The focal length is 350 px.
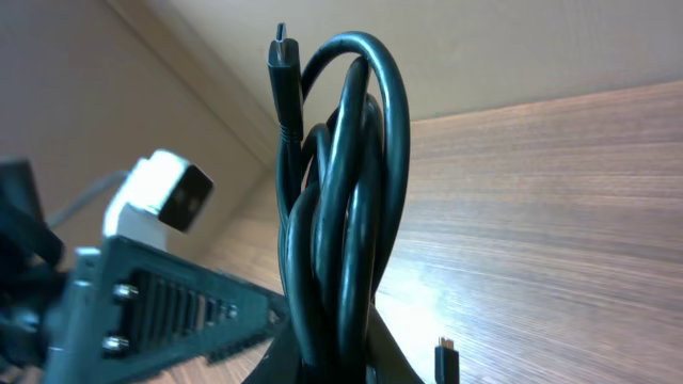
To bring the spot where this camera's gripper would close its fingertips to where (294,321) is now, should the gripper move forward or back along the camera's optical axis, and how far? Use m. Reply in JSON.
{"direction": "back", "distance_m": 0.024}

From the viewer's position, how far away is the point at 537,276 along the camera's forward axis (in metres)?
0.322

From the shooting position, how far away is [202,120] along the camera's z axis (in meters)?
0.848

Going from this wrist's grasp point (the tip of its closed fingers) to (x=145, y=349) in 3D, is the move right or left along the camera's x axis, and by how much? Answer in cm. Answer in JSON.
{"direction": "left", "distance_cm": 8.0}

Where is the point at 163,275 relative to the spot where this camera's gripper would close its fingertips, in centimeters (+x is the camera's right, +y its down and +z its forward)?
(-7.8, 0.3, 5.9)

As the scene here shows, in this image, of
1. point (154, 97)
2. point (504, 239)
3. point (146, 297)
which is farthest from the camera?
point (154, 97)

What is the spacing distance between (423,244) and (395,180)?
37.6 cm

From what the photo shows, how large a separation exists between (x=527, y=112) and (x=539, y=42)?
93 mm

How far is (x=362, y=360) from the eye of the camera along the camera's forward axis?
0.223 feet

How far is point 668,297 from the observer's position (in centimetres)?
25.5

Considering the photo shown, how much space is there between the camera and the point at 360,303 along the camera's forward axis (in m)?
0.070

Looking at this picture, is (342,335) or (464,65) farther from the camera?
(464,65)

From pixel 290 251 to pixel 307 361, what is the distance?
22 millimetres

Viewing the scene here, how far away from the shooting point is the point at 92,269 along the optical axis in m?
0.150

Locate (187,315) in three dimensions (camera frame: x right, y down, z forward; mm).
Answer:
(-66, 54, 151)

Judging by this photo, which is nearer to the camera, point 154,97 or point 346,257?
point 346,257

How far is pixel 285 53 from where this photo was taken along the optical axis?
0.312ft

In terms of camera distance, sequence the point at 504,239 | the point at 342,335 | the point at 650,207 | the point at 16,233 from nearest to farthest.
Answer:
the point at 342,335, the point at 16,233, the point at 650,207, the point at 504,239

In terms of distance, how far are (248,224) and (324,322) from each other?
0.749m

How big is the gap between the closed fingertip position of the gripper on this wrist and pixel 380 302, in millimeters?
339

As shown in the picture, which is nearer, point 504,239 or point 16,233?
point 16,233

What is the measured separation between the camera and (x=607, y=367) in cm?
24.9

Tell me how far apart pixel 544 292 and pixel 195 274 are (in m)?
0.298

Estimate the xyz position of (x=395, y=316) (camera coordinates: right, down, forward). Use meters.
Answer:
(0.065, 0.141, 0.388)

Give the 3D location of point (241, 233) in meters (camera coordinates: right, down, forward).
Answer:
(-0.217, 0.094, 0.781)

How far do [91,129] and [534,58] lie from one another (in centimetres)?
82.8

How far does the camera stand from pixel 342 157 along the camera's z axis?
0.249 feet
